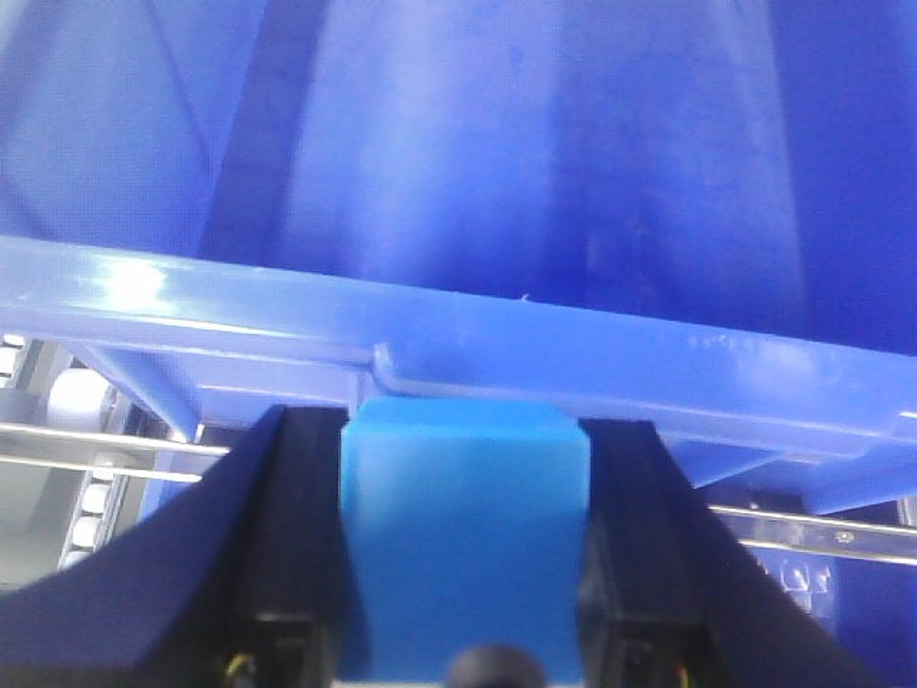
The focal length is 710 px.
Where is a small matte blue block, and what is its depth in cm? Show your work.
Location: (466, 490)
Edges: (463, 648), (465, 400)
Apparent size = sqrt((465 - 463)^2 + (648 - 400)^2) = 248 px
Actual size: about 3.4 cm
Distance = focal length * actual size / apparent size = 710 * 3.4 / 248 = 9.7 cm
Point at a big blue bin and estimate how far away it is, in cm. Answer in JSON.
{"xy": [374, 197], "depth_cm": 36.6}
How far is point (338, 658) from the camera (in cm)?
9.4
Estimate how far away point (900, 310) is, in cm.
30.3
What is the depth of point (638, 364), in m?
0.161
